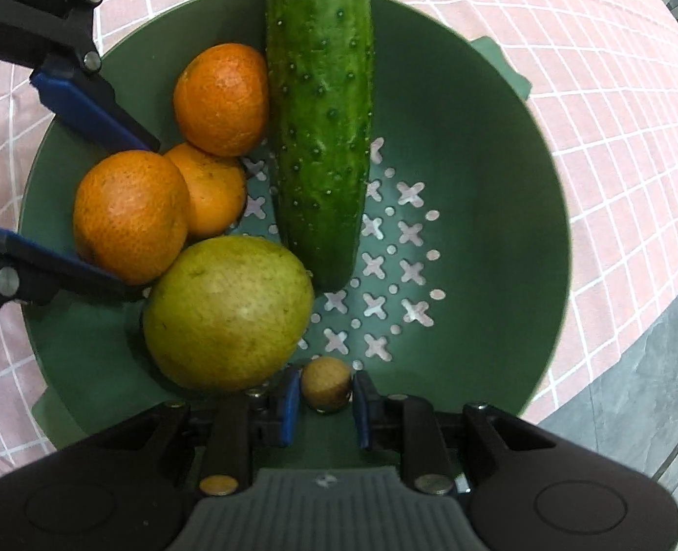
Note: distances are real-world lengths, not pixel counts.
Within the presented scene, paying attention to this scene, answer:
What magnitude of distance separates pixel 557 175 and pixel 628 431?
98.8 cm

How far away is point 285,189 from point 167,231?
0.147 ft

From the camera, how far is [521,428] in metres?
0.075

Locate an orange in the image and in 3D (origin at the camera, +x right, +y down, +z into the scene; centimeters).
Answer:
(130, 215), at (-6.4, -1.9, 9.9)

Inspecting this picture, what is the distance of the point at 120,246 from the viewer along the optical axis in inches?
3.92

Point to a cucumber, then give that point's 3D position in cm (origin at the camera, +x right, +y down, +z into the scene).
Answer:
(321, 110), at (-0.5, -5.3, 10.8)

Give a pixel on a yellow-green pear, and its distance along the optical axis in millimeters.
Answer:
(228, 313), 111 millimeters

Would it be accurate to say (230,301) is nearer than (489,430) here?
No

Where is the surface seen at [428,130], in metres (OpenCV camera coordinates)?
(0.040, -0.065, 0.151)

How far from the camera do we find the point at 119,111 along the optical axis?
0.327 feet

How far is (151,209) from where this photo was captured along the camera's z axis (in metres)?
0.103

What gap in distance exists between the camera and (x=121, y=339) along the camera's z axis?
12.9 cm

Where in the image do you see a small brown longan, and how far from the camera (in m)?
(327, 383), 0.132 m

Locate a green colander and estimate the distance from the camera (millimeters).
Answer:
[504, 169], 129 millimeters

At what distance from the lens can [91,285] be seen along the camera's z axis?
93 millimetres

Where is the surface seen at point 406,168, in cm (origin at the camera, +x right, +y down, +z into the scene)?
(3.3, -5.2, 17.1)

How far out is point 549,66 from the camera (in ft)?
0.693

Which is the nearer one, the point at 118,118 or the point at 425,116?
the point at 118,118

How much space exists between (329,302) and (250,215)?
0.055 meters

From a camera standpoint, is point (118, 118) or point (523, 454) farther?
point (118, 118)

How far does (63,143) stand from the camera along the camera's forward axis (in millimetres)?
96
